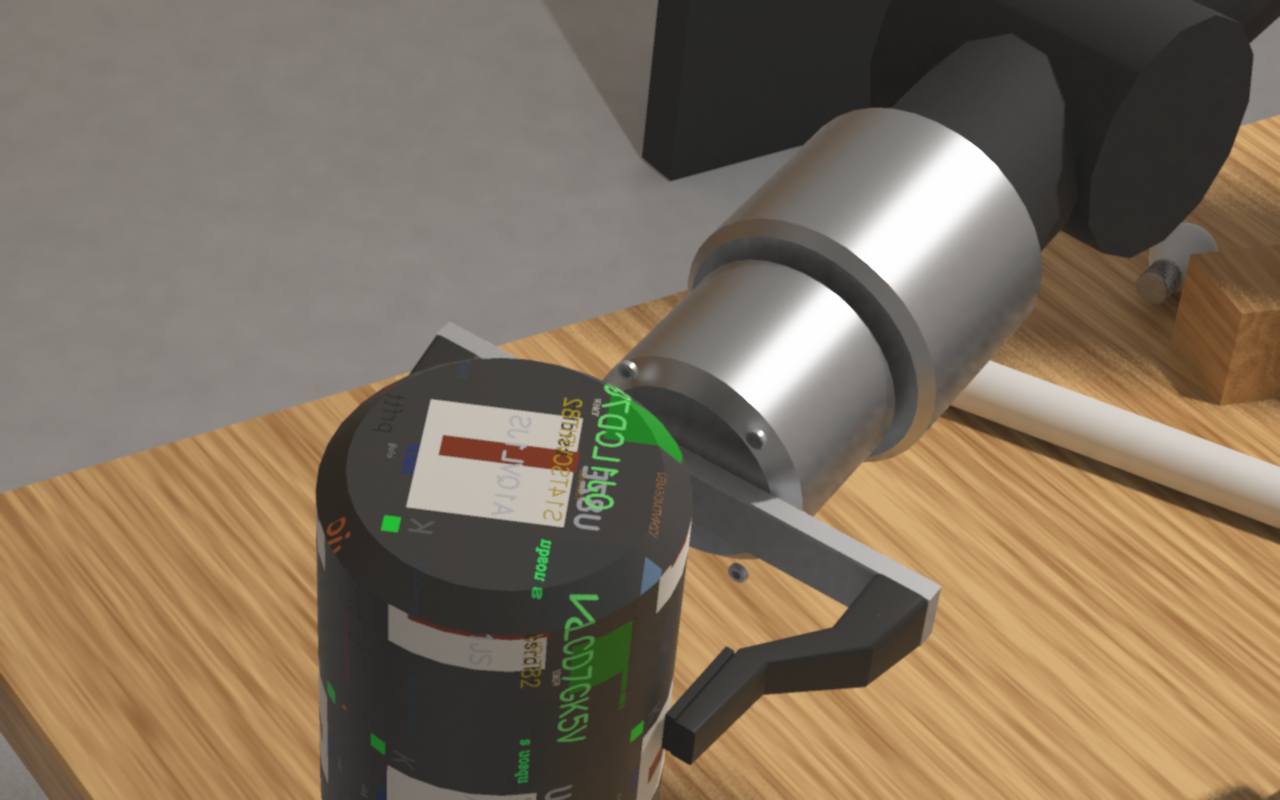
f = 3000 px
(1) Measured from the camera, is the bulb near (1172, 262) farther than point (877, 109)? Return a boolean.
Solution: true
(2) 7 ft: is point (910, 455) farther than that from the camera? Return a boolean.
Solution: false
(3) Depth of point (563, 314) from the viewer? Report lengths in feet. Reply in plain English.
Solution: Roughly 9.7 ft from the viewpoint.
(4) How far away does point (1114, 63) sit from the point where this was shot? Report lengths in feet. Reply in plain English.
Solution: Estimated at 2.4 ft.
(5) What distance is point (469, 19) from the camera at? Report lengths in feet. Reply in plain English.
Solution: I'd estimate 11.3 ft.
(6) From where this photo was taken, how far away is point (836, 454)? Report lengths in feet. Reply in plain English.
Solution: It's about 2.2 ft away.
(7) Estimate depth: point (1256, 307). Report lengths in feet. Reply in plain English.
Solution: 4.5 ft or so.
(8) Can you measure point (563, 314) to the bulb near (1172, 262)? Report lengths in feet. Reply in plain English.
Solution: My estimate is 5.1 ft.
